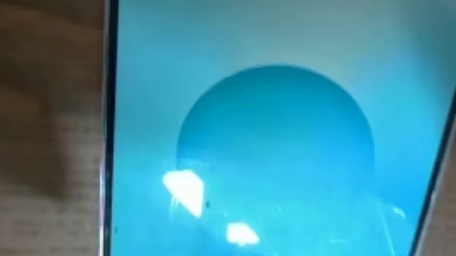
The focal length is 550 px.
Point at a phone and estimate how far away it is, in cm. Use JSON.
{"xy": [295, 27], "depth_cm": 10.3}
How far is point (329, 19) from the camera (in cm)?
10.3
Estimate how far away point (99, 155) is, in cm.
11.9
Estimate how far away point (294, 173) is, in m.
0.115
